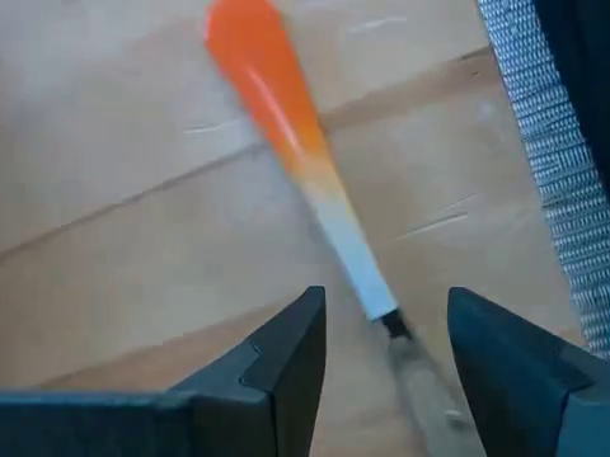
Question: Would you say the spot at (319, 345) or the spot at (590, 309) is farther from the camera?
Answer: The spot at (590, 309), I'd say.

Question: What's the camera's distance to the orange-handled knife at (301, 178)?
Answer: Roughly 12.3 centimeters from the viewpoint.

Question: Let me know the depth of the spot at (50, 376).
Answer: Estimated at 14.7 centimeters.

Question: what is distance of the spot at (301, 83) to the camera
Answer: It's 12.3 centimeters away.

